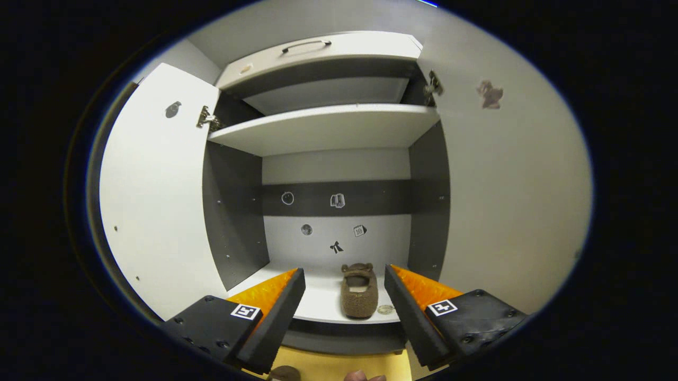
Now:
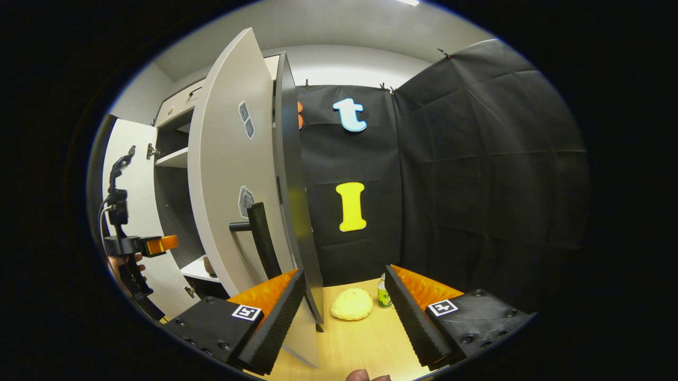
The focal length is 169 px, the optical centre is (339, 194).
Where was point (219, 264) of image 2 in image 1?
moved
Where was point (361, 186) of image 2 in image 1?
hidden
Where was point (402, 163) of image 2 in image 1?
hidden
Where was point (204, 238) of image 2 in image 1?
moved
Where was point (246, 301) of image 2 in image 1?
on the gripper
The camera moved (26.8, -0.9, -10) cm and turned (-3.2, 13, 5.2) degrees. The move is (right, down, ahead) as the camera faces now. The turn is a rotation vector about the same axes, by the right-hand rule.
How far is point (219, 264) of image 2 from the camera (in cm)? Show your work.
In image 1: it moved, so can't triangulate
Depth ≈ 10.7 cm
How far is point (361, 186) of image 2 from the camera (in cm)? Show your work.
In image 1: hidden, so can't triangulate
Depth ≈ 104.3 cm
